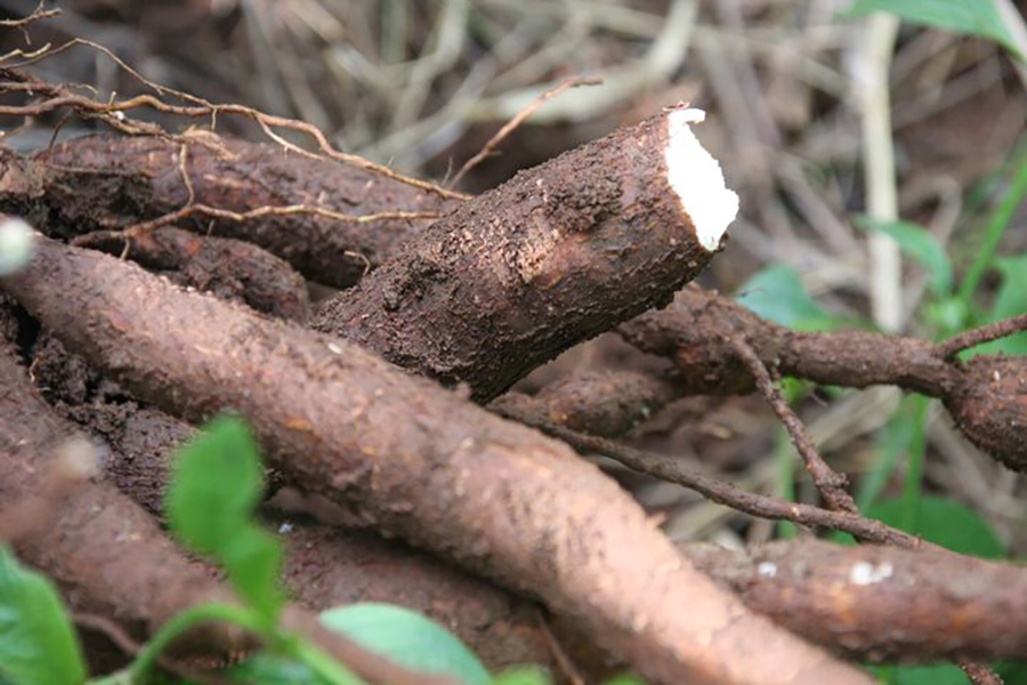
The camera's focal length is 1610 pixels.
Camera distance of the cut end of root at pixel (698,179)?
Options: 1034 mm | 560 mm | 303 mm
560 mm
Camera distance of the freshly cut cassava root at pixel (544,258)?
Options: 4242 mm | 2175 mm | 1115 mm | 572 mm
572 mm
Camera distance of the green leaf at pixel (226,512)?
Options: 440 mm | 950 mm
440 mm
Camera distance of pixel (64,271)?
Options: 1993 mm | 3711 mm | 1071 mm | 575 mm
575 mm
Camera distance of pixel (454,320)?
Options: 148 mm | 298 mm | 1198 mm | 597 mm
597 mm
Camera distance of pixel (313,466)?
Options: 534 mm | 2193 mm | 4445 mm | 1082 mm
534 mm
